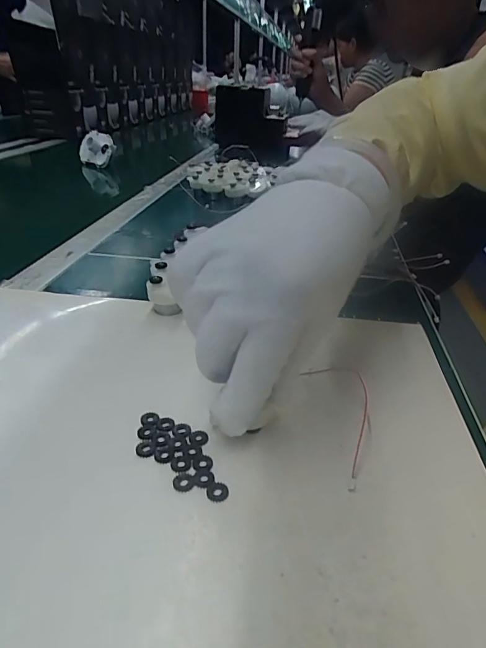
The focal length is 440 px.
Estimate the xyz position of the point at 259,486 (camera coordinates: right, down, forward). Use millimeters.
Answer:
(8, 82, 219)

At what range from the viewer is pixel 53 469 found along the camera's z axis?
0.227m

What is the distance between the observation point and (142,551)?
0.189 meters

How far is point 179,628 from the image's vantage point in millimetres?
164

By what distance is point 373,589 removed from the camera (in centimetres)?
17.6

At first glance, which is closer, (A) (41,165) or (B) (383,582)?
(B) (383,582)

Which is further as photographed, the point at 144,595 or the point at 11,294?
the point at 11,294

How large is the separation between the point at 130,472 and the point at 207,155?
0.985 meters

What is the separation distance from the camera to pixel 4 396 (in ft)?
0.876

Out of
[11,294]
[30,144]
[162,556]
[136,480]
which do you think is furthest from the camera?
[30,144]

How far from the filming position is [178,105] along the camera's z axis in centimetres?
198.1

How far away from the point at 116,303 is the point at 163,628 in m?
0.268

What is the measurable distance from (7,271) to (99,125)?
50.2 centimetres

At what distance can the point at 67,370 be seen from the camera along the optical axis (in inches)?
11.50

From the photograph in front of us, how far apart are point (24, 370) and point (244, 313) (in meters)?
0.170

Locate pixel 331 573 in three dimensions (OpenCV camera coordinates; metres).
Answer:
(0.037, 0.105, 0.183)

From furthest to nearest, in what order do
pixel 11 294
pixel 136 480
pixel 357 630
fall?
pixel 11 294, pixel 136 480, pixel 357 630

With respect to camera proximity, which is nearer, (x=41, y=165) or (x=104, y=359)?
(x=104, y=359)

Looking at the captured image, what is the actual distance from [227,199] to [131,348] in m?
0.406

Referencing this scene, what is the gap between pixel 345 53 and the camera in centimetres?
206.6

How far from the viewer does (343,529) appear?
20.1 centimetres

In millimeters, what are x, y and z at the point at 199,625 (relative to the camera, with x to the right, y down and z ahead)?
(-16, 114, 166)

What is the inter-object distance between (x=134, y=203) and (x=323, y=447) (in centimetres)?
52.2
